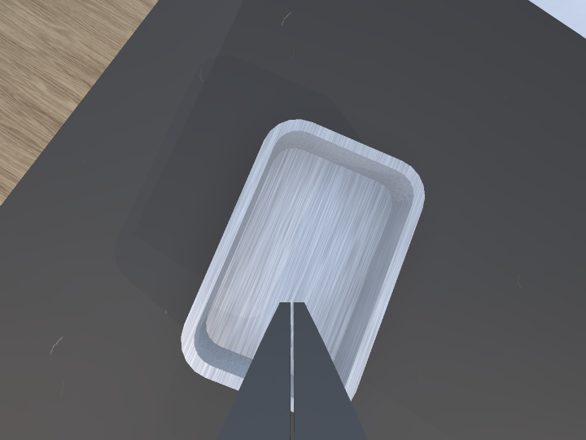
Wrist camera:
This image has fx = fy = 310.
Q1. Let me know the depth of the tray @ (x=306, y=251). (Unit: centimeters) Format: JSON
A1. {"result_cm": 23.1}

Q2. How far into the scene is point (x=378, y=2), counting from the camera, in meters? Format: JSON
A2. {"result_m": 0.256}

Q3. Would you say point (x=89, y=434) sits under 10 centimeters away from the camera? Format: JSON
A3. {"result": false}

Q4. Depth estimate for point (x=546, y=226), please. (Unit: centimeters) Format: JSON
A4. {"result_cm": 25.1}

